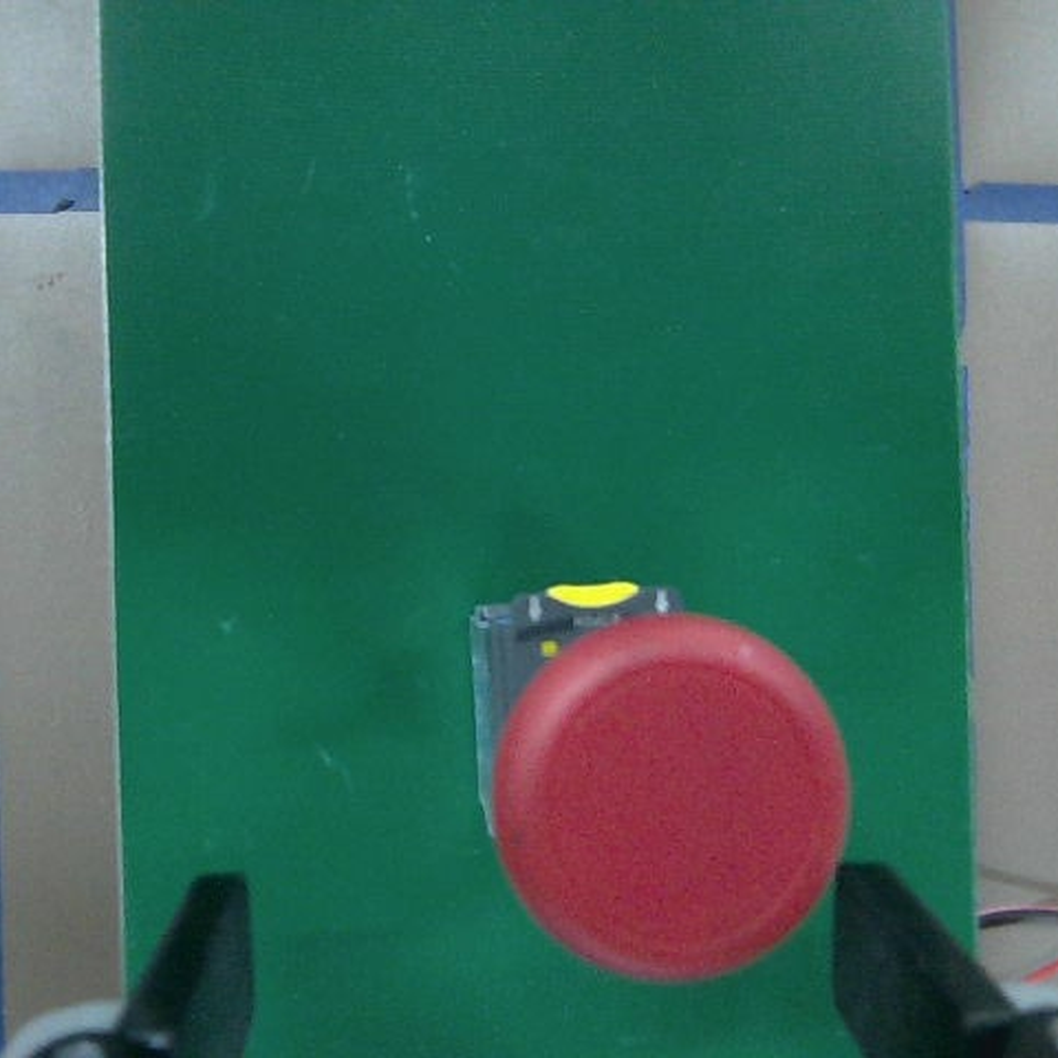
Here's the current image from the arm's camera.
(1) narrower than 4 centimeters, the red cap? Write 1 for yes and 0 for no.
Solution: 0
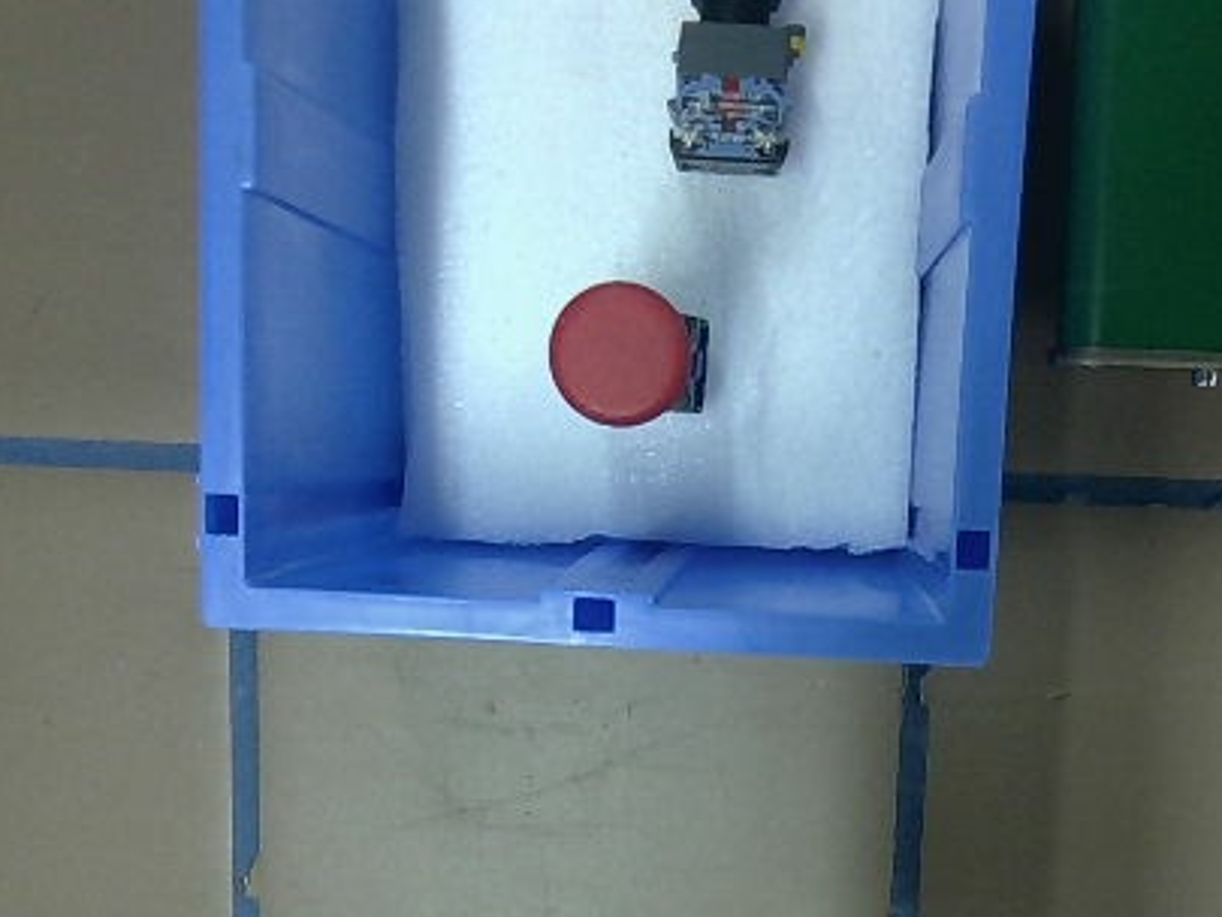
(2) narrower than 5.7 centimeters, the red button? Write 1 for yes and 0 for no.
Solution: 1
